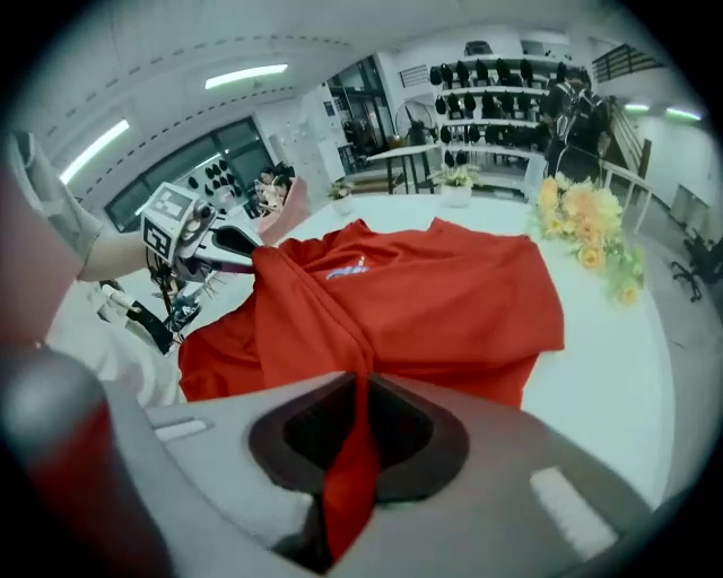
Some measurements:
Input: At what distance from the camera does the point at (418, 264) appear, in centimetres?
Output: 19.3 centimetres
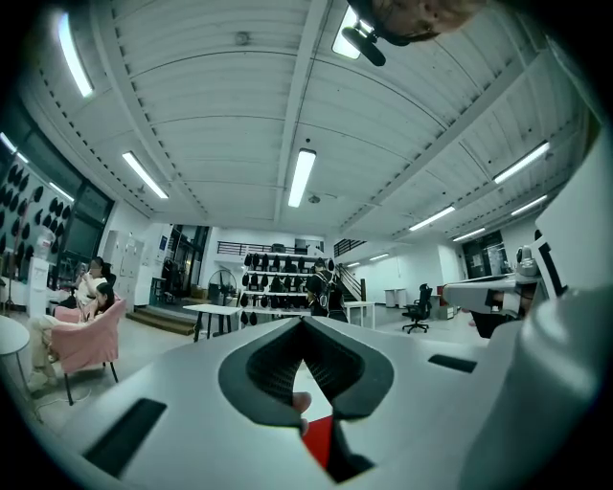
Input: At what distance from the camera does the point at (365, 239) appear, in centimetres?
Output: 425.3 centimetres
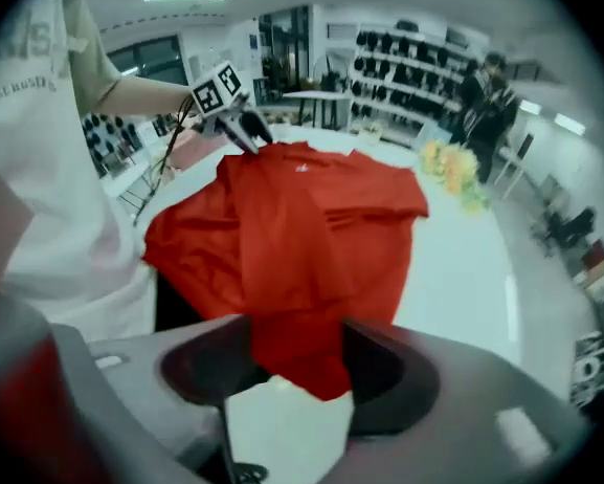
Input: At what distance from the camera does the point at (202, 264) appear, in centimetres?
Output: 19.1 centimetres
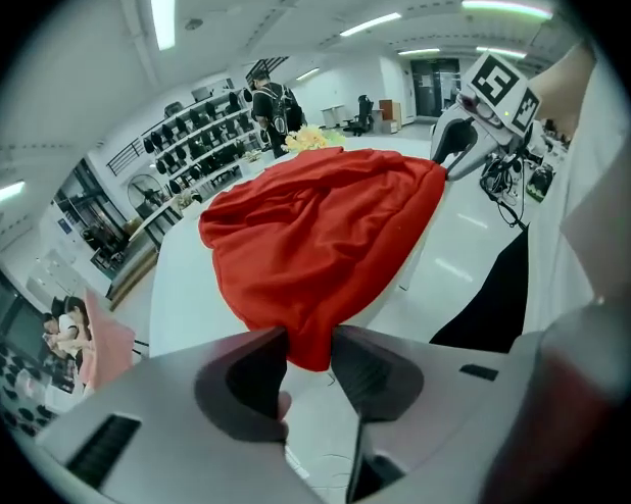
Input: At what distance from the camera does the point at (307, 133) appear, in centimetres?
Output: 51.8 centimetres
